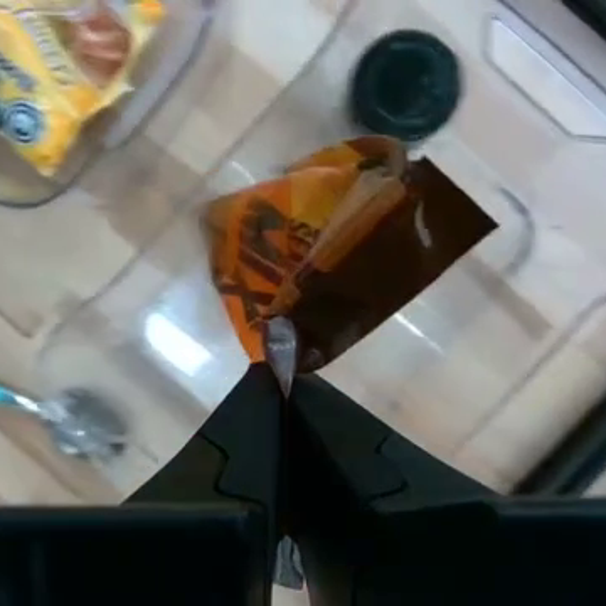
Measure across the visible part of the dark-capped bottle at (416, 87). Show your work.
True size ≈ 4.2 cm
Endpoints: (356, 69), (456, 99)
Size in the image = sqrt((456 - 356)^2 + (99 - 69)^2) = 104 px
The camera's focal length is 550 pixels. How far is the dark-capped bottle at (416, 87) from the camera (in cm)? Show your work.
Distance = focal length * true size / size in the image = 550 * 4.2 / 104 = 22.2 cm
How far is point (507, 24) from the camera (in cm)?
31.6
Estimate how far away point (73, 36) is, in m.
0.286
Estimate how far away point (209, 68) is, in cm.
32.8
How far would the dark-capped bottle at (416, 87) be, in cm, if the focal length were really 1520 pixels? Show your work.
Distance = focal length * true size / size in the image = 1520 * 4.2 / 104 = 61.4 cm
